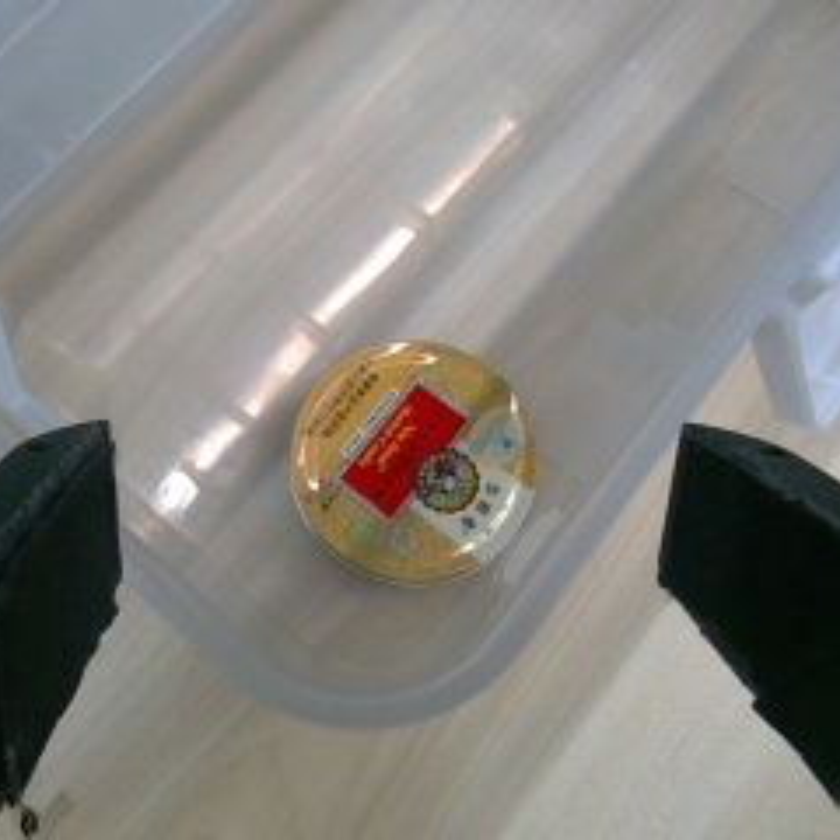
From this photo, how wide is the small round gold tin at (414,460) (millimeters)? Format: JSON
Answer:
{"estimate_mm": 68}
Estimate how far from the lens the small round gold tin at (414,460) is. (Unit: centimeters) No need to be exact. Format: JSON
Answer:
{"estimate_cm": 21}
